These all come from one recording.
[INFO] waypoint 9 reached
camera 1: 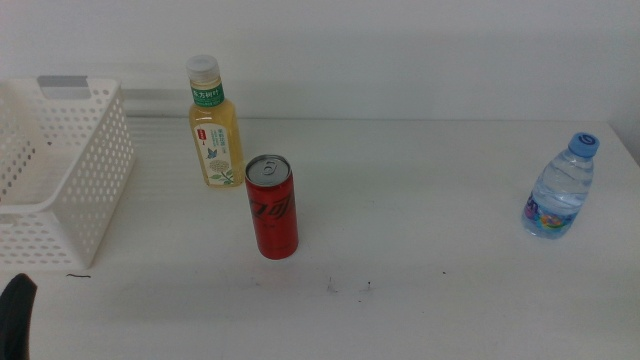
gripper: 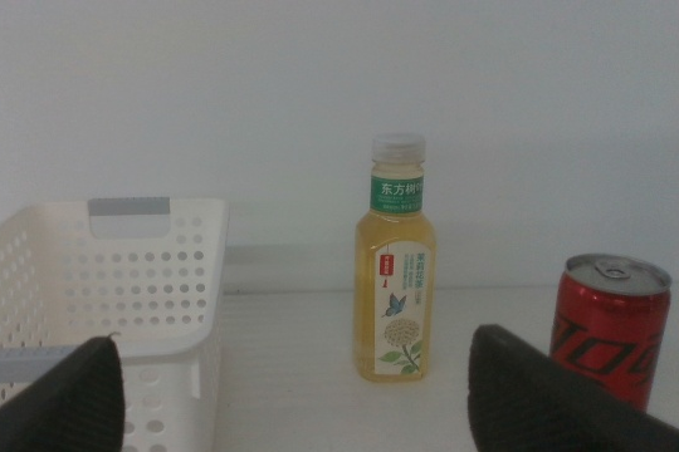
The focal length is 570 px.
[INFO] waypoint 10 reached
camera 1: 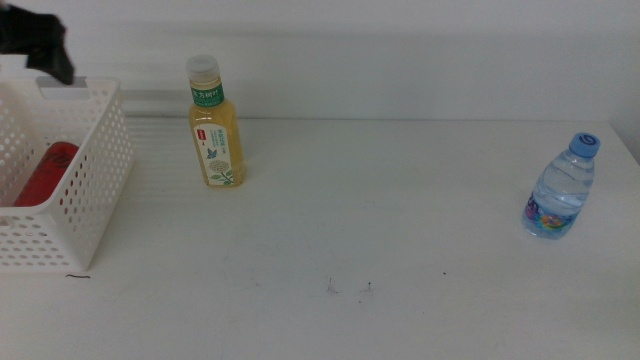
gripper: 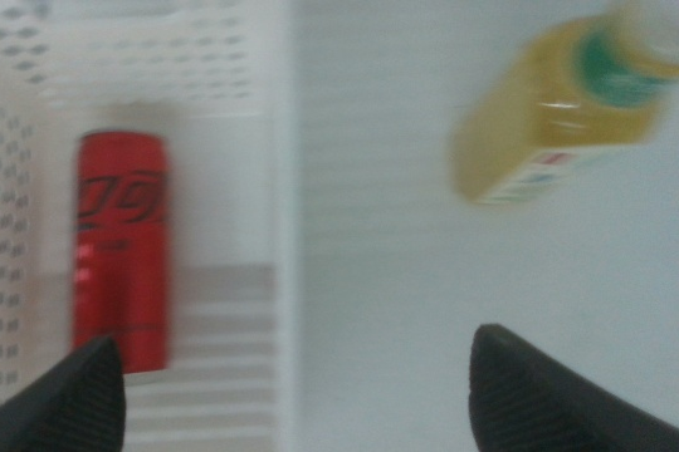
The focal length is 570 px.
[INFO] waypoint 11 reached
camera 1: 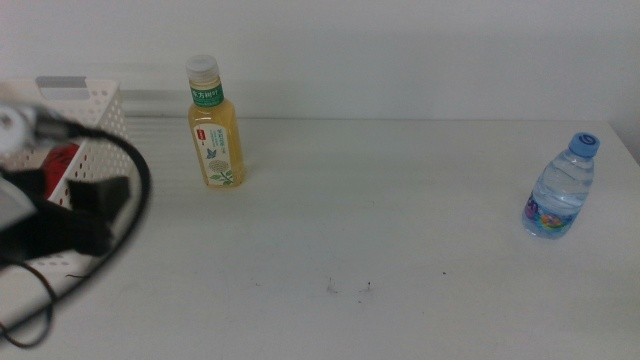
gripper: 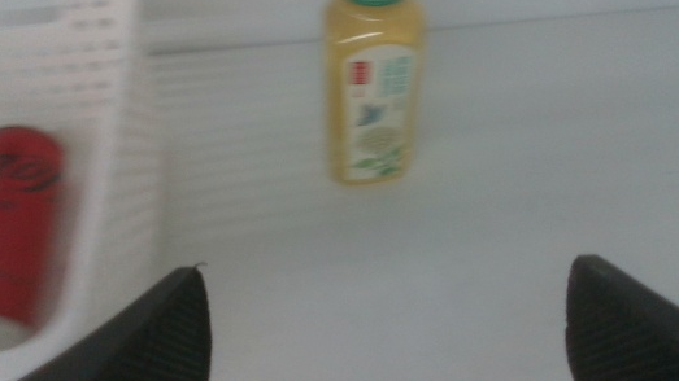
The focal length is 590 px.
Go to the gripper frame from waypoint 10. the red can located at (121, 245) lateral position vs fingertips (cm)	left 8.6
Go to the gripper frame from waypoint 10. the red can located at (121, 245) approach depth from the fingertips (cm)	17.5
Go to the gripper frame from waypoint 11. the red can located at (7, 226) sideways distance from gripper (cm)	left 19.9
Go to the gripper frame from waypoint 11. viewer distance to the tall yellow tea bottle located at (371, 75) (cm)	36.1
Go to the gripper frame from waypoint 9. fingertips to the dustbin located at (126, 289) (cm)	43.1
